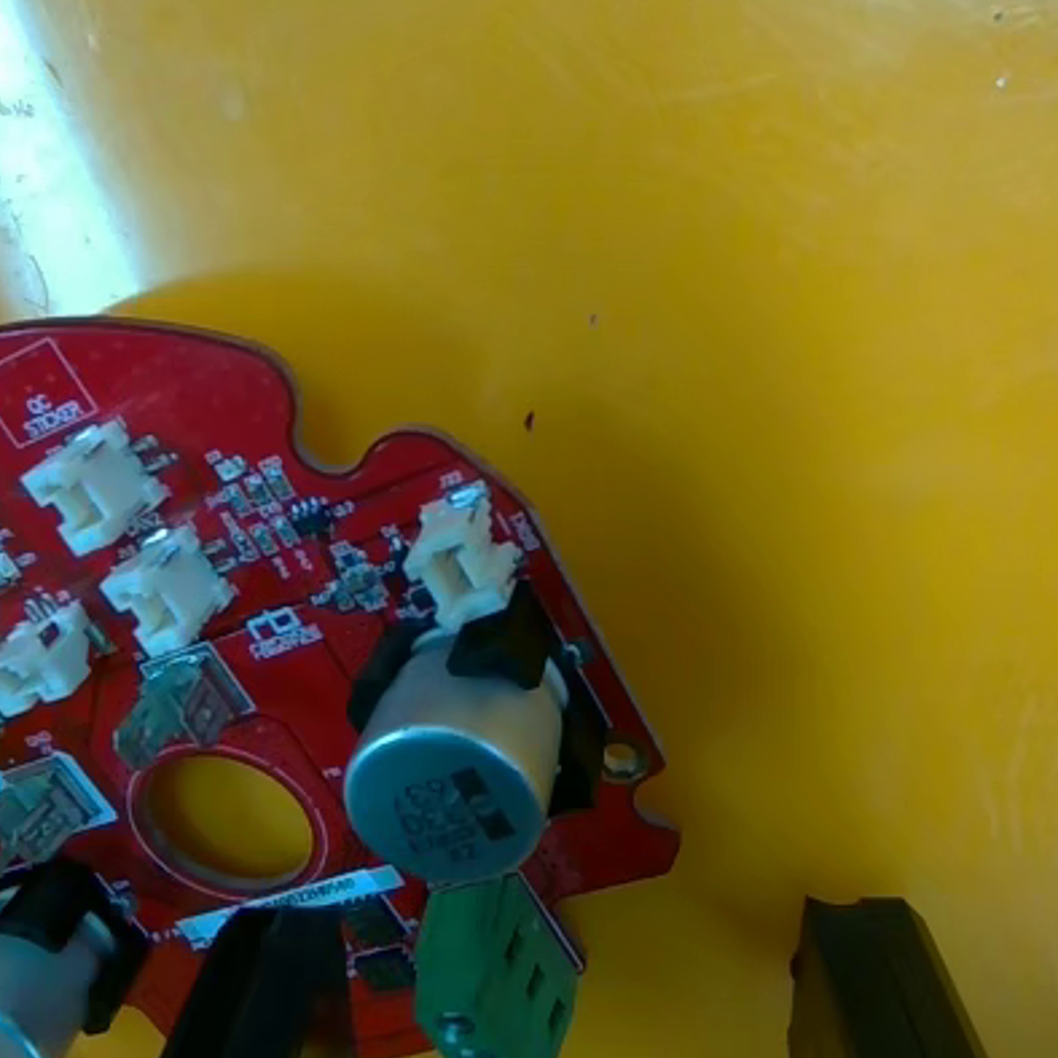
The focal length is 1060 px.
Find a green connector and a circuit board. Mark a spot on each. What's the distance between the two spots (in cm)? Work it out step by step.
Green connector: pixel (490, 981), depth ≈ 9.8 cm
Circuit board: pixel (296, 581), depth ≈ 9.3 cm
Offset across the image ≈ 4.1 cm
Depth offset = 9.8 - 9.3 = 0.5 cm
Distance = sqrt(offset across the image^2 + depth offset^2) = sqrt(4.1^2 + 0.5^2) = 4.1 cm
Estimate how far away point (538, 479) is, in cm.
9.8
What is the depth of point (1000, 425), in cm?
8.9
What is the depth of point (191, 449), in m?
0.089
